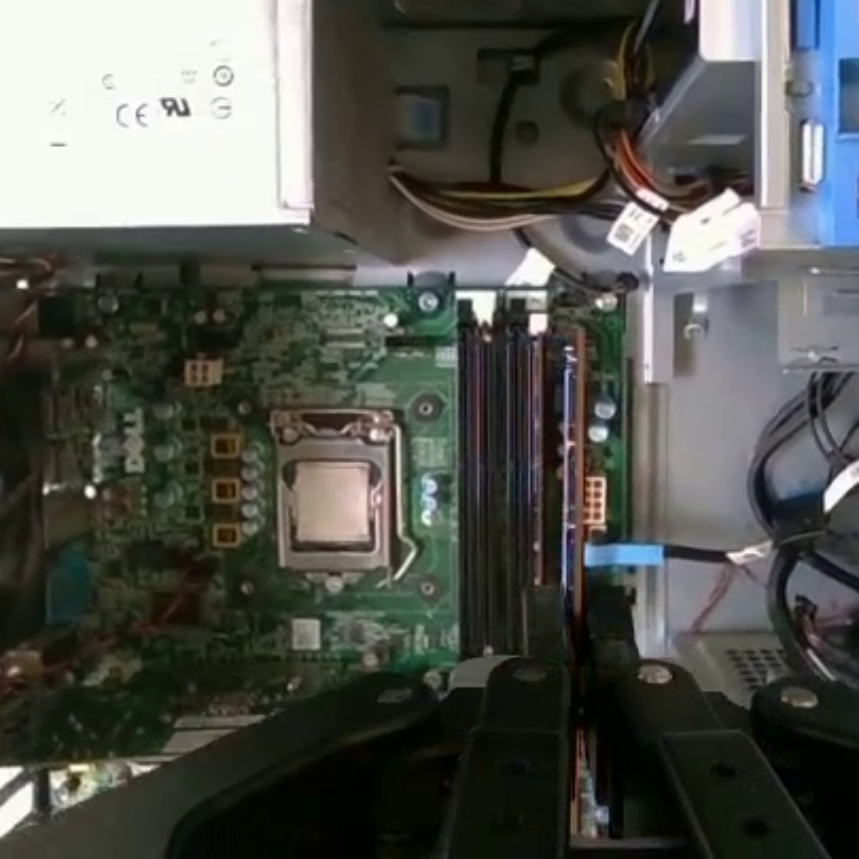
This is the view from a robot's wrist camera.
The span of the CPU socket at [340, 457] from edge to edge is 49 millimeters.
